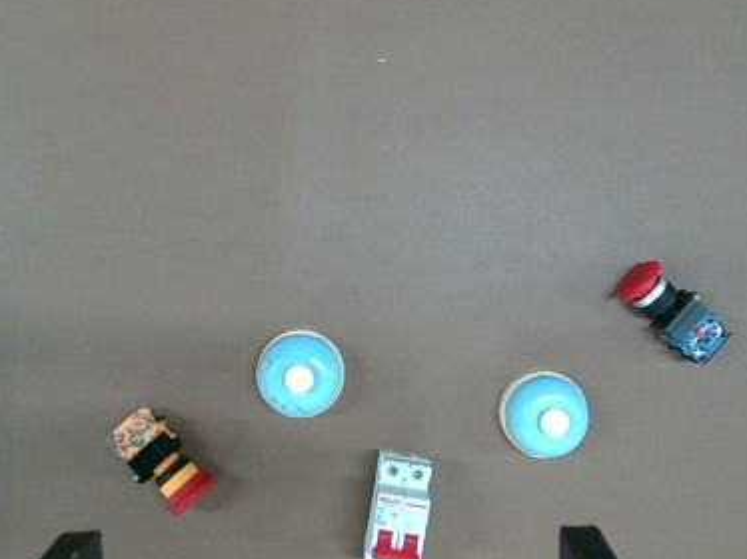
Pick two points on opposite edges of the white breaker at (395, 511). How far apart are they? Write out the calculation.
Real span ≈ 3.7 cm
Opposite edges: (372, 508), (427, 516)
Span in the image = √((427 − 372)² + (516 − 508)²) = 56 px
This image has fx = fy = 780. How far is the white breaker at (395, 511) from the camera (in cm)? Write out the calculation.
Depth = focal length × real span / span in the image = 780 × 3.7 / 56 = 51.5 cm
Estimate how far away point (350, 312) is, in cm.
57.8
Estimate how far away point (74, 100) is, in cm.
57.5
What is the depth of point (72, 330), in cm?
57.4
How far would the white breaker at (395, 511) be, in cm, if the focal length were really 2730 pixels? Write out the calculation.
Depth = focal length × real span / span in the image = 2730 × 3.7 / 56 = 180.4 cm
